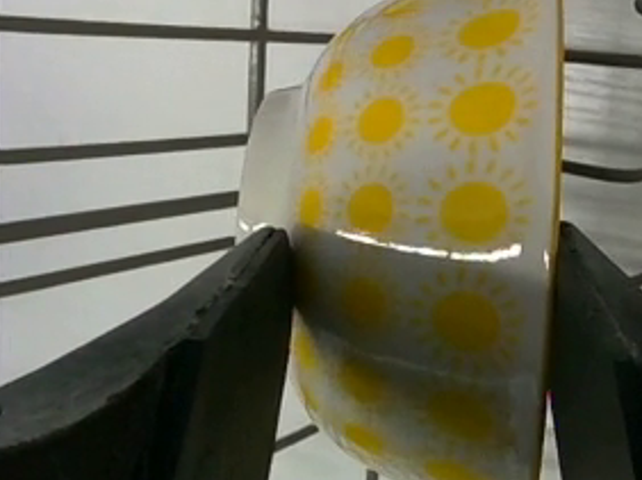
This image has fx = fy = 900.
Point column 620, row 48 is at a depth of 25.9 cm.
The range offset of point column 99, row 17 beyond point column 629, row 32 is 17.9 cm.
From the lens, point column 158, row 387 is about 9.0 cm away.
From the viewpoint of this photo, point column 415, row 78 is 14.2 cm away.
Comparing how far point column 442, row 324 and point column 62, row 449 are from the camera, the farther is point column 442, row 324.
